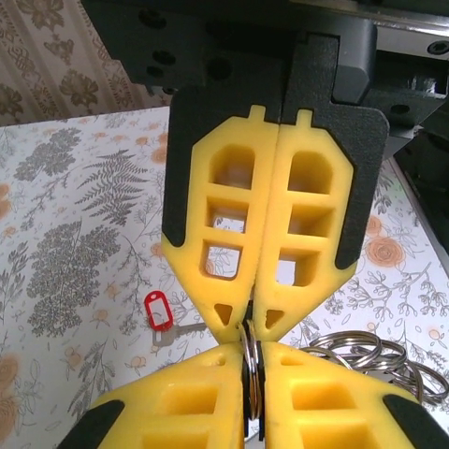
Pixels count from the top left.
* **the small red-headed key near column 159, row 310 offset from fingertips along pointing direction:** 223 mm
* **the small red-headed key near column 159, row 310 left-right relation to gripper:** left
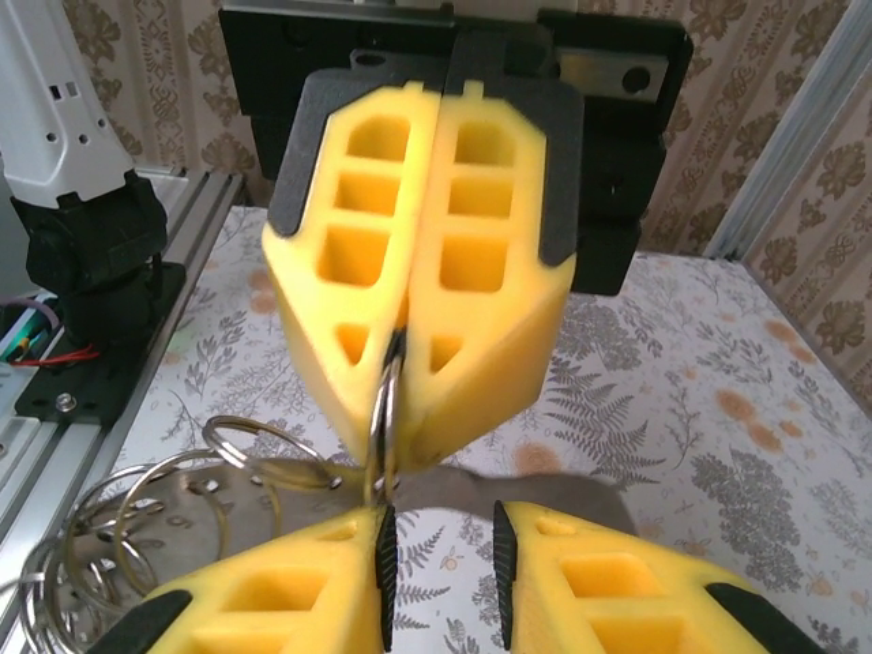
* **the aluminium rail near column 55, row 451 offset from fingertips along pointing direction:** 238 mm
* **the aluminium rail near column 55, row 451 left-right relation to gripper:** left
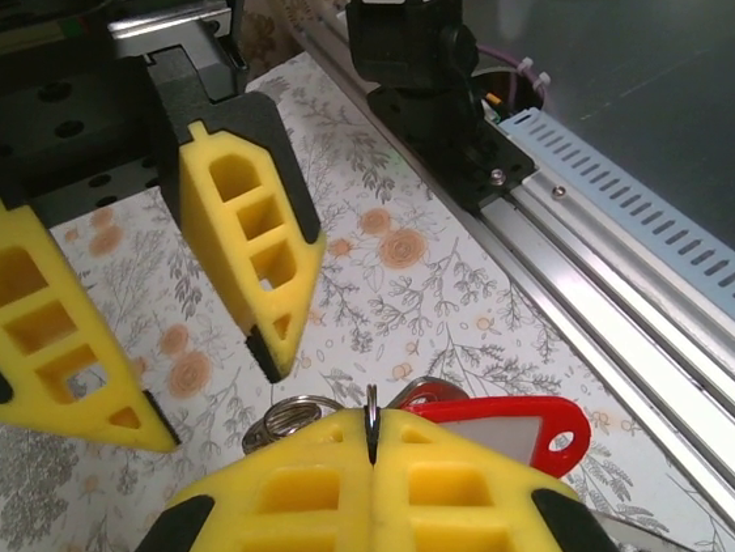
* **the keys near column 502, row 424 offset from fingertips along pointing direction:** 6 mm
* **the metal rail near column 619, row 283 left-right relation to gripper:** right
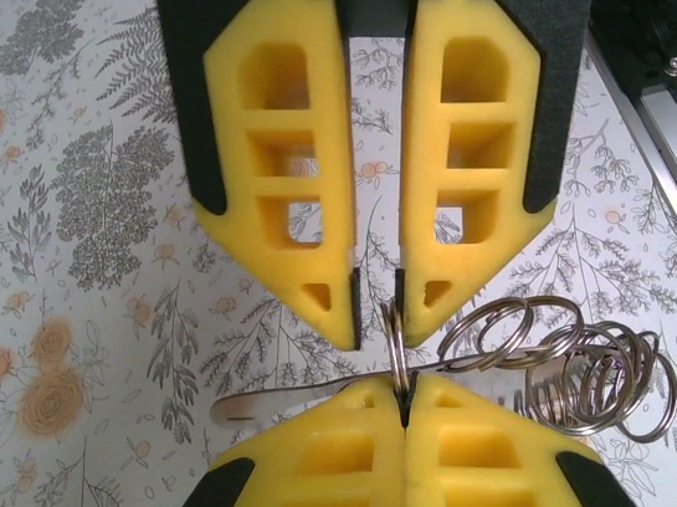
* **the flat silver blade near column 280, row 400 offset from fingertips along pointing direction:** 153 mm
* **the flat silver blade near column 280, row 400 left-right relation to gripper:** left
